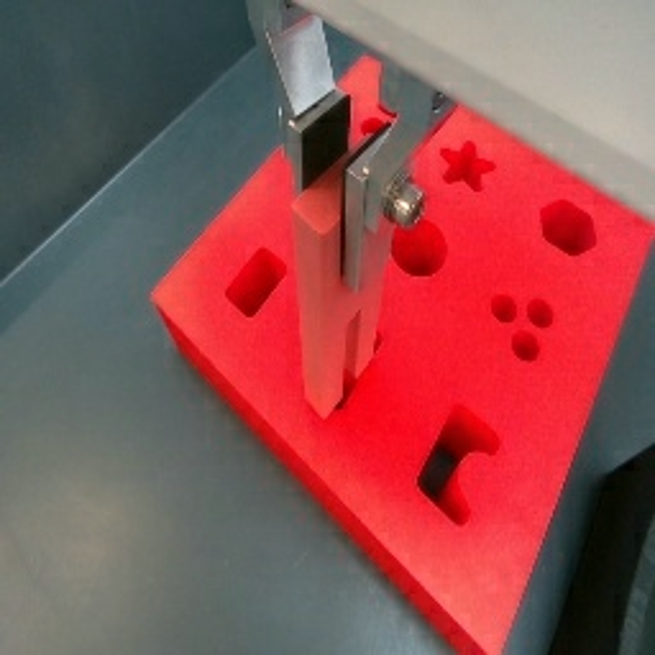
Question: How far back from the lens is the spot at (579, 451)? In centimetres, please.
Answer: About 24.2 centimeters from the camera.

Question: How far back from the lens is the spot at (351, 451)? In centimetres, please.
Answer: About 19.8 centimeters from the camera.

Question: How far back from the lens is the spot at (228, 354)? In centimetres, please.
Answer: About 22.2 centimeters from the camera.

